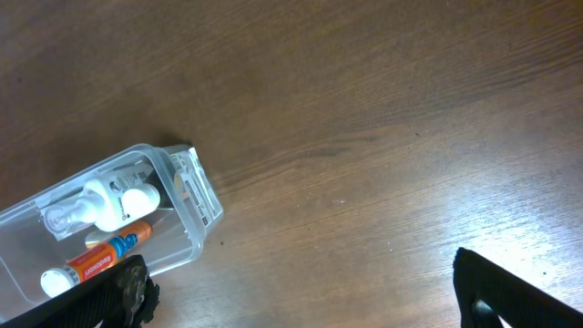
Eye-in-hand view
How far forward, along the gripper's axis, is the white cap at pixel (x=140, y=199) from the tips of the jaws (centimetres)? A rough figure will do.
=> The gripper's remaining advance to be level with the white cap at pixel (x=140, y=199) is 17 cm.
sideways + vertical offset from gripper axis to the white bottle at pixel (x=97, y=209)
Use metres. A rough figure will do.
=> To line the gripper up with the white bottle at pixel (x=97, y=209) in its own frame, it should move 0.20 m to the left and 0.10 m down.
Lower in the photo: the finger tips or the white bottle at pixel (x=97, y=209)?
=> In the photo, the finger tips appear lower than the white bottle at pixel (x=97, y=209).
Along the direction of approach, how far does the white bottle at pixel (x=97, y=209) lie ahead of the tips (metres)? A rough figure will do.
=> Measured along the approach axis, the fingertips are short of the white bottle at pixel (x=97, y=209) by 0.18 m.
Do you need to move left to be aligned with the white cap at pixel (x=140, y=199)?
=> Yep
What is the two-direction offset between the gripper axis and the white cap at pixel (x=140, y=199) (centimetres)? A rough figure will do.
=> To center the white cap at pixel (x=140, y=199) on the tool axis, the gripper moves 14 cm to the left and 8 cm down.
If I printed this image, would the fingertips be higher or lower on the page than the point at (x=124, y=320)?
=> The fingertips are higher in the image.
